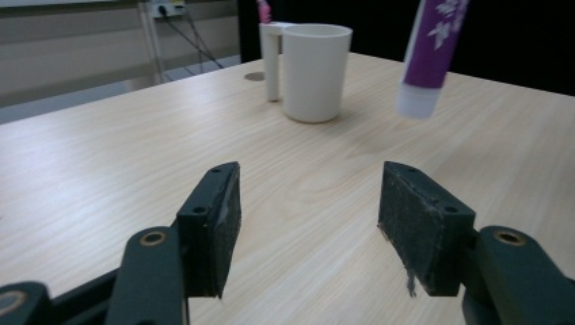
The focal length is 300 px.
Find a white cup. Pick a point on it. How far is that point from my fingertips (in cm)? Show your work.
Where the fingertips would meet: at (312, 182), depth ≈ 11.4 cm
White cup: at (313, 42), depth ≈ 29.0 cm
Forward = object depth - fingertip depth = 29.0 - 11.4 = 17.6 cm
Right of the fingertips ≈ 1.6 cm
Down from the fingertips ≈ -12.6 cm
Total distance = sqrt(forward^2 + right^2 + down^2) = sqrt(17.6^2 + 1.6^2 + (-12.6)^2) = 21.7 cm
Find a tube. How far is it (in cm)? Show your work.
Pixel: (440, 16)
Opposite edges: (407, 49), (450, 62)
Size in the image = sqrt((450 - 407)^2 + (62 - 49)^2) = 45 px
Actual size ≈ 2.9 cm
Distance = focal length * actual size / size in the image = 300 * 2.9 / 45 = 19.3 cm
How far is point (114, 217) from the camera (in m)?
0.215
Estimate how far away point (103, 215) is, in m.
0.217
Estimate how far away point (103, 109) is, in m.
0.382
